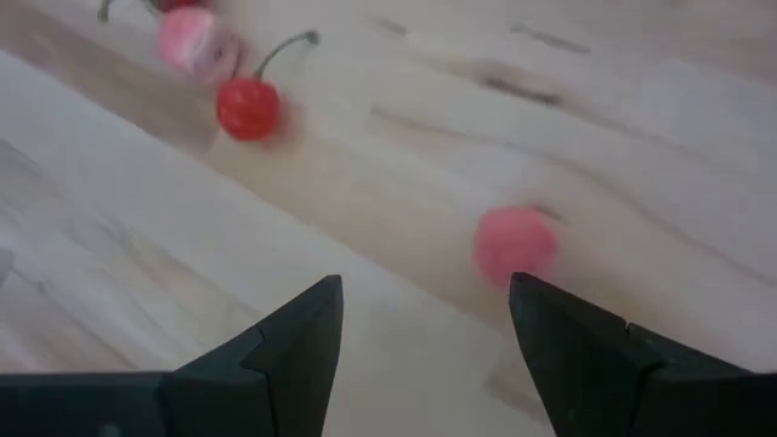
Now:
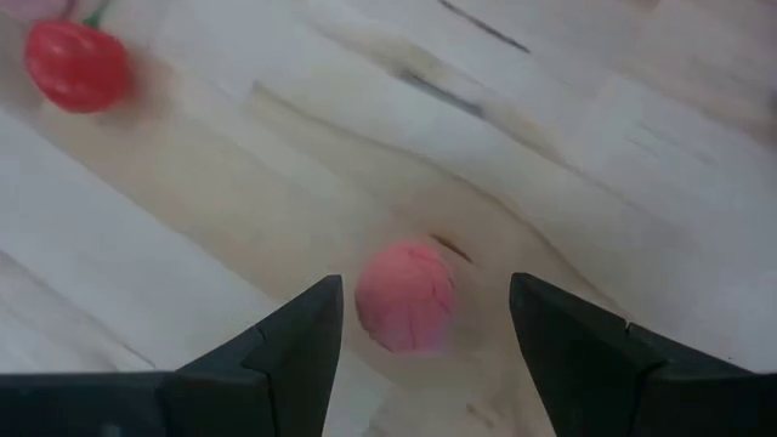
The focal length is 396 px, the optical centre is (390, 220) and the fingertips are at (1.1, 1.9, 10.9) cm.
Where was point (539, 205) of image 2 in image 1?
[612, 166]
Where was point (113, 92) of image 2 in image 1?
[267, 126]
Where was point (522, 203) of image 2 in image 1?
[597, 167]
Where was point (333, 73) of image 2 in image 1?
[433, 90]
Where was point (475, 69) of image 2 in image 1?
[543, 70]
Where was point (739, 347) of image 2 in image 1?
out of view
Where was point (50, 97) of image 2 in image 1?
[228, 133]
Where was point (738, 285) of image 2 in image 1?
out of view
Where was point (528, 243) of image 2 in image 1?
[608, 198]
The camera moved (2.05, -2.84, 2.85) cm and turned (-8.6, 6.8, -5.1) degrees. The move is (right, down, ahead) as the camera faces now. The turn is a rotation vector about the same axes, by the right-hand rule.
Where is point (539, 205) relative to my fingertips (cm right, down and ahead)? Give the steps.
Match in image 1: (612, 166)
Lens distortion: small
Corrected for the turn = (612, 166) rotated by (8.6, -6.8, 5.1) degrees = (565, 126)
Parallax in y = 126 − 205 = -79 px
Pixels from centre = 126 − 220 = -94 px
Depth = (focal length × move down − pixels from centre × move ahead) / parallax = (396 × (-2.84) − (-94) × 2.85) / (-79) = (-1124.64 − (-267.9)) / (-79) = -856.74 / (-79) = 10.8 cm
Right of the camera = (x − centre x) × depth / focal length = (539 − 390) × 10.8 / 396 = 4.1 cm
Down from the camera = (y − centre y) × depth / focal length = (205 − 220) × 10.8 / 396 = -0.4 cm
Offset = (right, down, depth) − fingertips = (4.1, -0.4, 10.8) − (1.1, 1.9, 10.9) = (3.0, -2.3, -0.1) cm
Between the fingers? no
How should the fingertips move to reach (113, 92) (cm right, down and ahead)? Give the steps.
Match in image 1: (267, 126)
Lens distortion: small
Corrected for the turn = (267, 126) rotated by (8.6, -6.8, 5.1) degrees = (218, 40)
Parallax in x = 218 − 113 = 105 px
Pixels from centre = 218 − 390 = -172 px
Depth = (focal length × move right − pixels from centre × move ahead) / parallax = (396 × 2.05 − (-172) × 2.85) / 105 = (811.8 − (-490.2)) / 105 = 1302 / 105 = 12.4 cm
Right of the camera ≈ -8.8 cm
Down from the camera ≈ -4.1 cm
Offset = (right, down, depth) − fingertips = (-8.8, -4.1, 12.4) − (1.1, 1.9, 10.9) = (-9.9, -6.0, 1.5) cm
Between the fingers? no
